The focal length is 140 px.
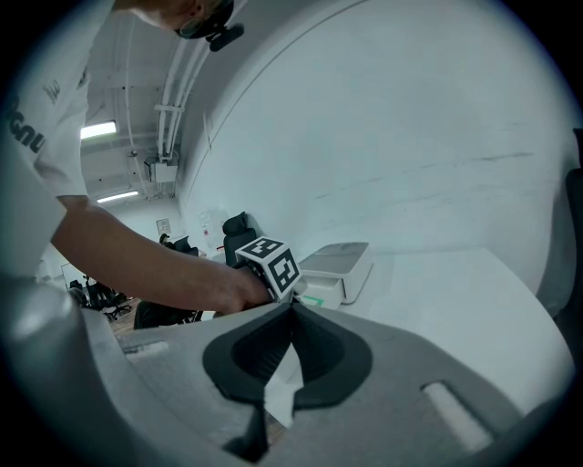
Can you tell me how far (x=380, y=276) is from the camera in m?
0.372

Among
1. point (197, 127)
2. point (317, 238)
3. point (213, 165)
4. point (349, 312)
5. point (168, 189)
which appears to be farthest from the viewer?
point (168, 189)

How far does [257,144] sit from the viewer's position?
861 millimetres

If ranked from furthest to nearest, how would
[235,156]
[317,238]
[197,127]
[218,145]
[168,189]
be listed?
[168,189]
[197,127]
[218,145]
[235,156]
[317,238]

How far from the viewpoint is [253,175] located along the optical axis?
38.00 inches

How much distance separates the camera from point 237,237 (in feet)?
3.697

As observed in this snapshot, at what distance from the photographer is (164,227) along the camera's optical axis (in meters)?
3.716

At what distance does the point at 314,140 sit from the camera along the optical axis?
602 millimetres

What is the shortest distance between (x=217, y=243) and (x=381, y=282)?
1458mm

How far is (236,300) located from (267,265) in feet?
0.214

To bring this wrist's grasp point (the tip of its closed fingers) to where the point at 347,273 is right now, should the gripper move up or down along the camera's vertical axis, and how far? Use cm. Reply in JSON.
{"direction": "down", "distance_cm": 3.9}

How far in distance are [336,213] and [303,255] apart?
332 mm

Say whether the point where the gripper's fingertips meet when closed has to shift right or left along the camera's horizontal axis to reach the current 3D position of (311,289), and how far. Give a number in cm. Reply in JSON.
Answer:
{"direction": "right", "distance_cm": 6.1}

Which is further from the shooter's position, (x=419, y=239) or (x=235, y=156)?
(x=235, y=156)

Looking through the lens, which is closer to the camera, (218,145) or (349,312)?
(349,312)

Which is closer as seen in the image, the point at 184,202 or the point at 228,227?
the point at 228,227

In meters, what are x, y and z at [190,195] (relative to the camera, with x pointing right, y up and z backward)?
(-2.118, 0.788, -2.422)

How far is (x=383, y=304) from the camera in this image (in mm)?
263

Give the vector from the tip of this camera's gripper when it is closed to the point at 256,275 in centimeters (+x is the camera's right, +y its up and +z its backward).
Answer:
(-4.7, -1.0, -9.0)

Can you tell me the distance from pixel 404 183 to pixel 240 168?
3.740ft

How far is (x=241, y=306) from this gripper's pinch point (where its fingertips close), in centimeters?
10.6

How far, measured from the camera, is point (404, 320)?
196 millimetres

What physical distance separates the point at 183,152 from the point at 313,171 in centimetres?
343.2

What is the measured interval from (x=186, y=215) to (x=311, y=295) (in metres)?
4.172

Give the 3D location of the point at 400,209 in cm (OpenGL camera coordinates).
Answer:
(41.4, 9.3, -44.7)

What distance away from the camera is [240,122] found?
92.0 cm

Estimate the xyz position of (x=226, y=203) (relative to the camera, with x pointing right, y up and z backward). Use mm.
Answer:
(-708, 317, -1365)
